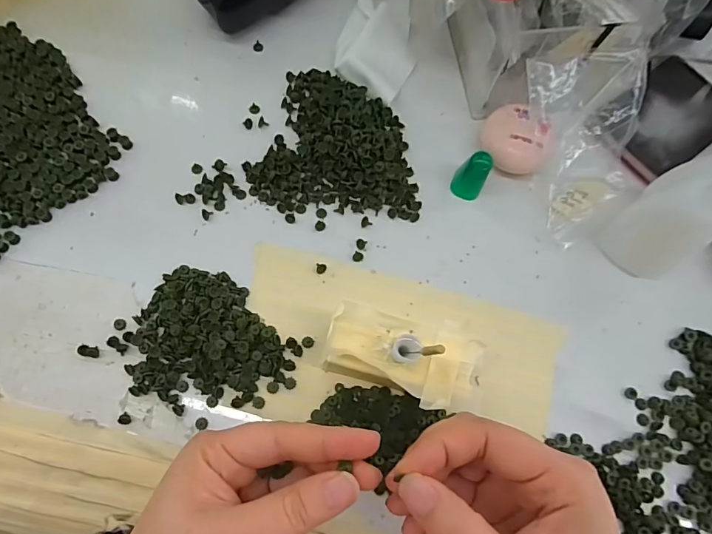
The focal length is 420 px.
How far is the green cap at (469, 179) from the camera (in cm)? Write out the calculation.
Endpoints: (484, 150), (460, 199)
Real span ~ 3.6 cm
Apparent span = sqrt((484 - 460)**2 + (199 - 150)**2) = 55 px
Depth = focal length * real span / apparent span = 420 * 3.6 / 55 = 27.5 cm
